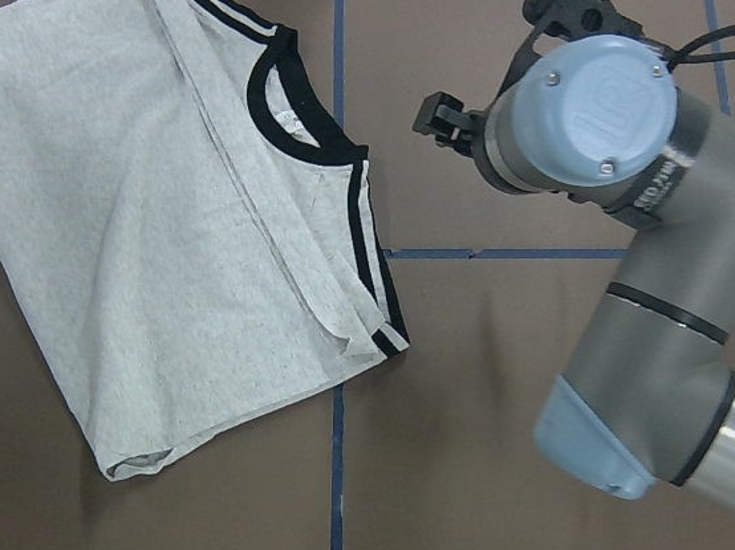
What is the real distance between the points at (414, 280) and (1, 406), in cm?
39.7
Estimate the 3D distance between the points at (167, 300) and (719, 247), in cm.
52.1
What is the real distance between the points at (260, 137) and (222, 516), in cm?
38.1
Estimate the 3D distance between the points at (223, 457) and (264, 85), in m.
0.399
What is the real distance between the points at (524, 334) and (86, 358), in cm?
40.3
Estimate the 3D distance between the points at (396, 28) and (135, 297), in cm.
40.6
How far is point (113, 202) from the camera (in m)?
0.898
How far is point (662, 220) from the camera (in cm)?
52.7
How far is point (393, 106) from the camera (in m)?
0.963
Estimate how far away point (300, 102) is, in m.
0.956
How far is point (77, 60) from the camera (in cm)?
96.6
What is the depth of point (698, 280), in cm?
51.4
